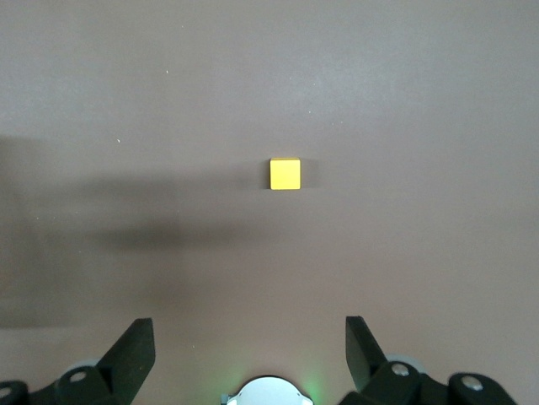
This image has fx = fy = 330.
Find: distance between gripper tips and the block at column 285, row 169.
40.5 centimeters

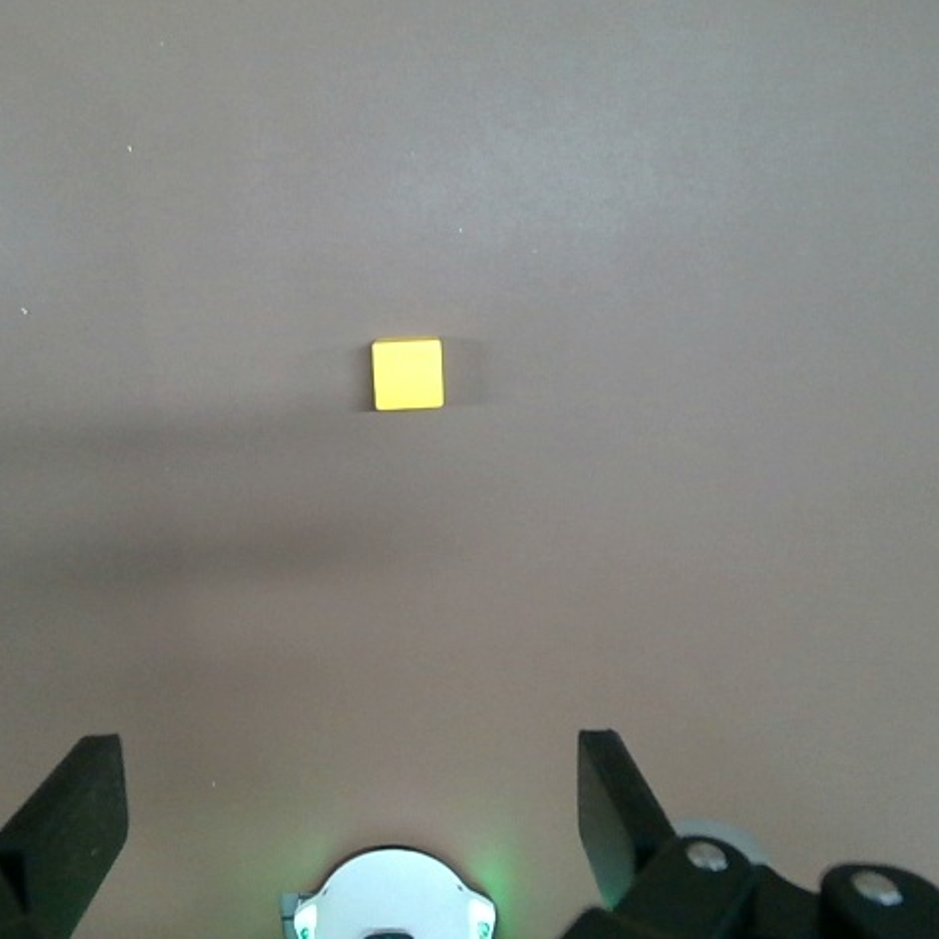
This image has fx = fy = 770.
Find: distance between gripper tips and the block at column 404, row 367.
42.3 centimeters

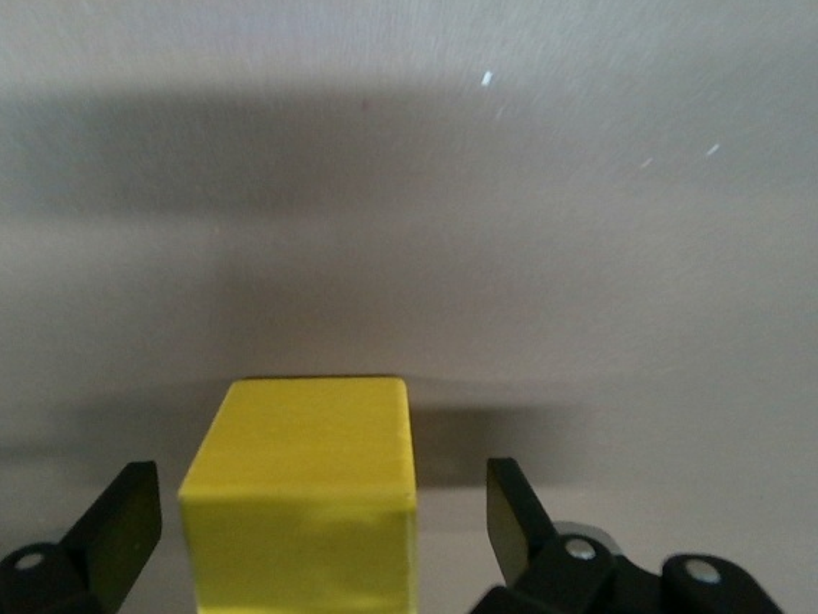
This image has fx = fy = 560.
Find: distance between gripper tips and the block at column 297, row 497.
4.9 centimeters

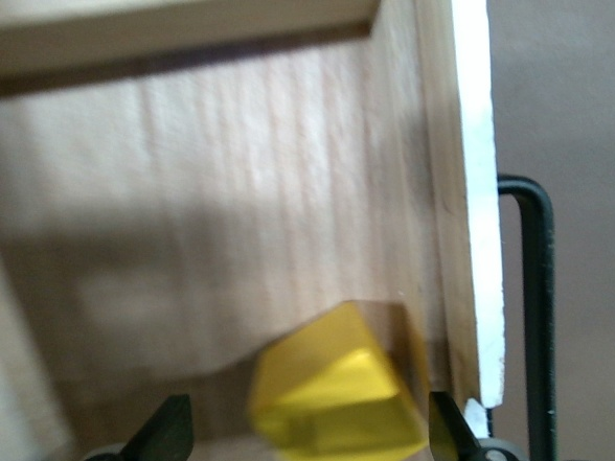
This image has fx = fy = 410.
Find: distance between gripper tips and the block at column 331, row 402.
1.5 centimeters

